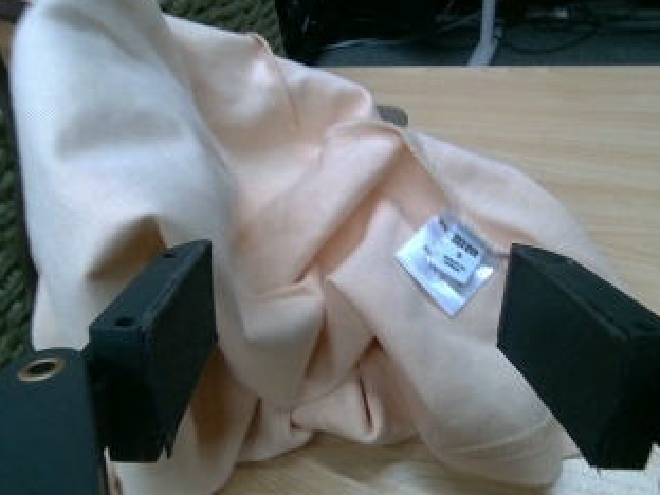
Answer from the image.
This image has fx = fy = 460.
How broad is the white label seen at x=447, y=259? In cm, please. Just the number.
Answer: 3.0
